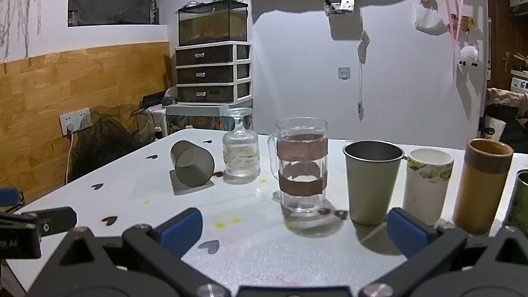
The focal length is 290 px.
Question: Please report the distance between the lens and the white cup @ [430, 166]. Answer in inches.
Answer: 13

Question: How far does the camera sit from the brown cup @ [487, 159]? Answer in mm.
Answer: 300

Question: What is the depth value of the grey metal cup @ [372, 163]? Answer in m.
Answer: 0.34

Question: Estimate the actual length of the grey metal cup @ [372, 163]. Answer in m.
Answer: 0.12

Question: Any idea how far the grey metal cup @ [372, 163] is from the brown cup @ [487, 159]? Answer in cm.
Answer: 15

